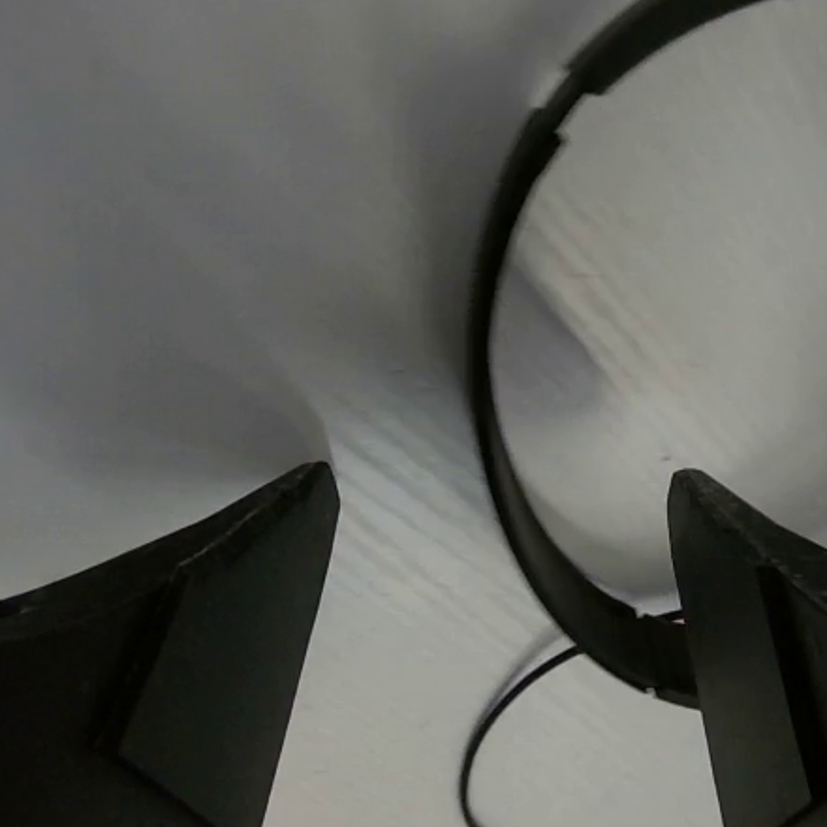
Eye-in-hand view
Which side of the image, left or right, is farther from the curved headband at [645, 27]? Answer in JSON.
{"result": "left"}
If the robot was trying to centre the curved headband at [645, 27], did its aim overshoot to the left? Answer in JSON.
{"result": "yes"}
